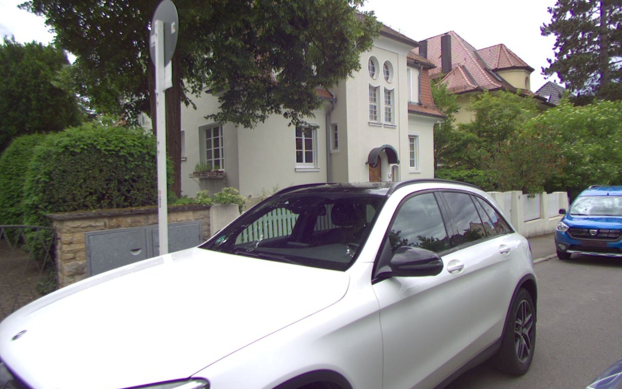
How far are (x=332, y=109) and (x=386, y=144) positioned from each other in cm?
267

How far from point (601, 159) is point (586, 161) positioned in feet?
1.87

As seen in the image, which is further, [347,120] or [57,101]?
[347,120]

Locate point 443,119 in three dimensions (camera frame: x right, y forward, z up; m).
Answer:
(8.04, 24.77, 4.42)

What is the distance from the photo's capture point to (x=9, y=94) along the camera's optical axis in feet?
39.2

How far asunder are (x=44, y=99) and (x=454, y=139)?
67.8 feet

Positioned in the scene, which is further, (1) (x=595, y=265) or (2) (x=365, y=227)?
(1) (x=595, y=265)

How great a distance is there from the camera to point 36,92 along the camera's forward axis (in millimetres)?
12672

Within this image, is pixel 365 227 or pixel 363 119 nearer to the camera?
pixel 365 227

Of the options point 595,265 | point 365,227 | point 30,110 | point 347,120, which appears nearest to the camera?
point 365,227

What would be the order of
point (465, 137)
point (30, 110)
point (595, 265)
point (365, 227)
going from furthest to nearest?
point (465, 137), point (30, 110), point (595, 265), point (365, 227)

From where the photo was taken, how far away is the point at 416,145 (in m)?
21.2

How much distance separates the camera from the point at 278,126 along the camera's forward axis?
47.1 ft

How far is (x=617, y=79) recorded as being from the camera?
27.5 metres

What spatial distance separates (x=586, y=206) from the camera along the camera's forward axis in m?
11.3

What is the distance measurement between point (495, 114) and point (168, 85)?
899 inches

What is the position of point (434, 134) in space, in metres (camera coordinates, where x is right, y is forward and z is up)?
(6.61, 21.94, 3.10)

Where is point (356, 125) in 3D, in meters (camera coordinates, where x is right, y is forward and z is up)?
(1.77, 15.85, 2.65)

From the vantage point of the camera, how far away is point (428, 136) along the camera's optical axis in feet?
70.9

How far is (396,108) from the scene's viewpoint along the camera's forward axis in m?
17.8

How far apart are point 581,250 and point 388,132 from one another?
916 centimetres

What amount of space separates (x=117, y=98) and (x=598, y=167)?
64.7ft

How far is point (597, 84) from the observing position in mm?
34144
